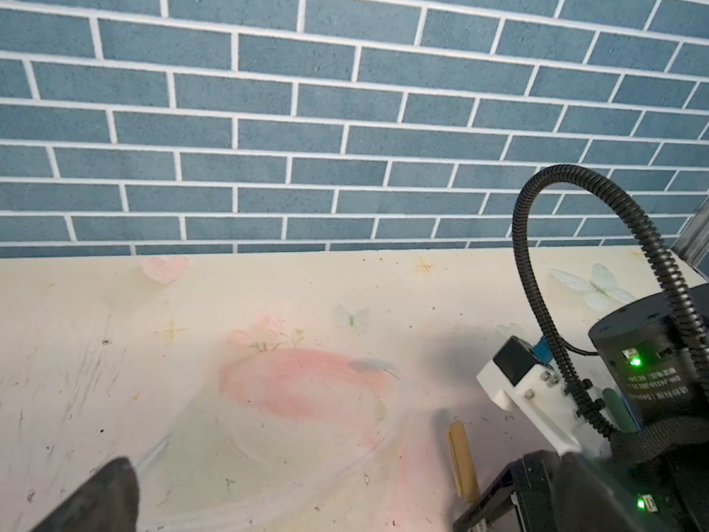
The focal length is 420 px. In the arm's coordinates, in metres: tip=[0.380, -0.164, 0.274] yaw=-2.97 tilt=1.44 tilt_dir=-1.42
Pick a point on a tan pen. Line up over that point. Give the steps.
Tan pen: pixel (457, 435)
Spot straight below the gripper: below the image
Offset right in the image ≈ 0.144 m
Offset up in the image ≈ 0.159 m
Image right, in the arm's axes = (cos(yaw), sin(yaw)) = (cos(-2.97), sin(-2.97)) = (-0.985, -0.171)
Image up, in the arm's axes = (-sin(yaw), cos(yaw)) = (0.171, -0.985)
Move = offset right · image right + offset up · image up = 0.144 · (-0.985, -0.171) + 0.159 · (0.171, -0.985) = (-0.115, -0.181) m
Goal = tip + move = (0.380, -0.164) + (-0.115, -0.181) = (0.265, -0.345) m
Distance to move = √((-0.115)² + (-0.181)²) = 0.214 m
Lined up before moving (within 0.02 m)? 0.214 ≥ 0.02, so no
